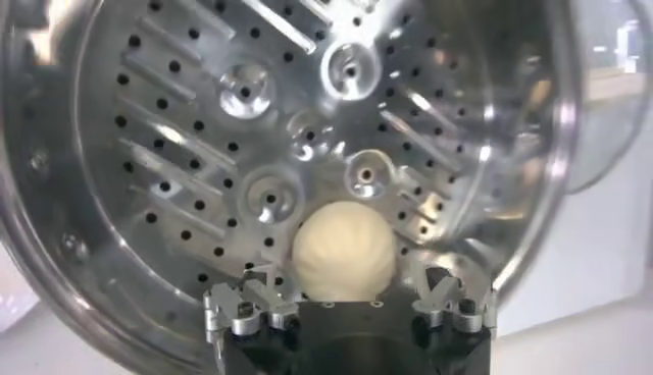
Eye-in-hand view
Operator: Depth to the spot at <0, 200>, please.
Robot: 141 millimetres.
Operator: Is the spot at <555, 307> farther from the camera than the spot at <46, 67>, or is it the other way around?
Robot: The spot at <555, 307>.
Operator: The spot at <249, 182> is less than 100 millimetres from camera, true? Reply YES or NO.
Robot: NO.
